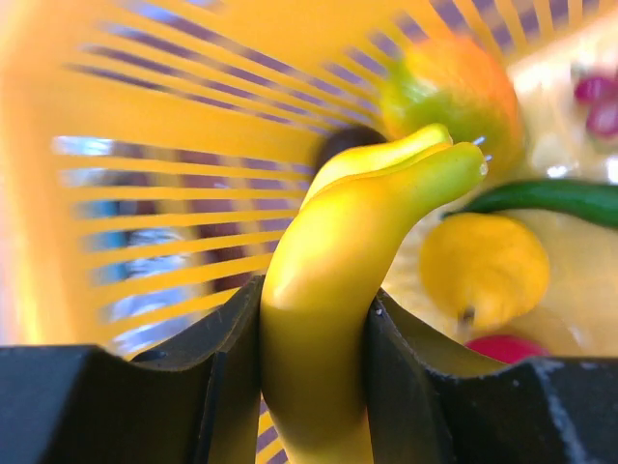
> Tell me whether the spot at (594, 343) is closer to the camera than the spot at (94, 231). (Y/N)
N
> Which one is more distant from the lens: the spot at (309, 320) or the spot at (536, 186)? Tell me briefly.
Looks like the spot at (536, 186).
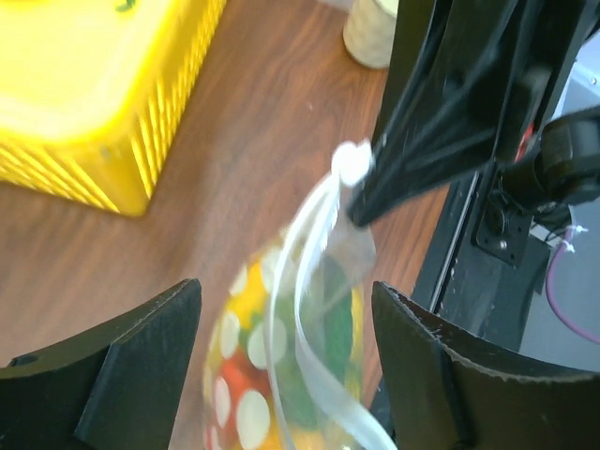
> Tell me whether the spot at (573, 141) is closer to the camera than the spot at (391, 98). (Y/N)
N
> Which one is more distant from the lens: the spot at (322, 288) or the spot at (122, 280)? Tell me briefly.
Looks like the spot at (122, 280).
